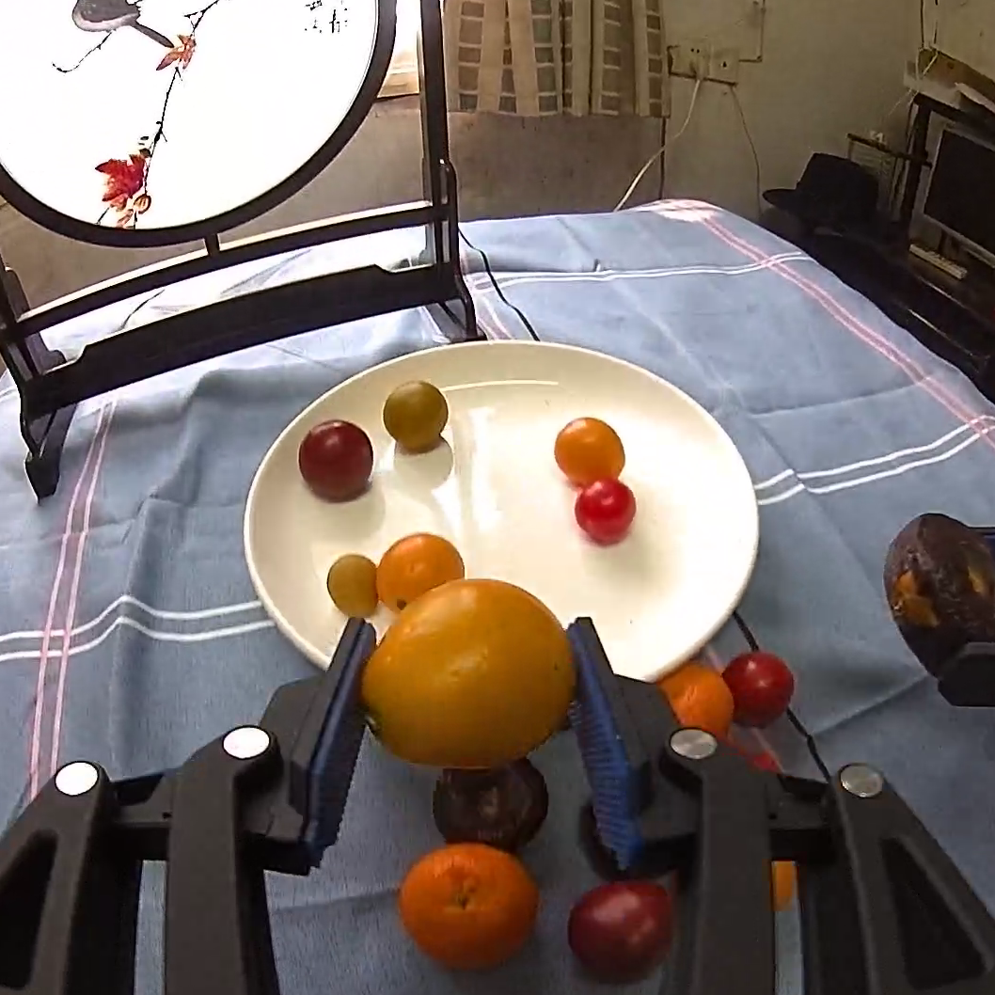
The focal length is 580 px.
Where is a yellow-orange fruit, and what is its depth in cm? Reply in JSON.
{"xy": [468, 671], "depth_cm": 9.3}
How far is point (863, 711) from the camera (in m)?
0.205
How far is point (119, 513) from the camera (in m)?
0.313
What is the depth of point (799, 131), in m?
1.039
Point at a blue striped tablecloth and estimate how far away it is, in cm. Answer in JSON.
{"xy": [900, 362], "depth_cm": 40.1}
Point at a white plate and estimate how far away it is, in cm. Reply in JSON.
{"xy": [702, 437], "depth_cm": 30.3}
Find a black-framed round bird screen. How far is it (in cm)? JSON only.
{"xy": [177, 53], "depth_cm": 25.2}
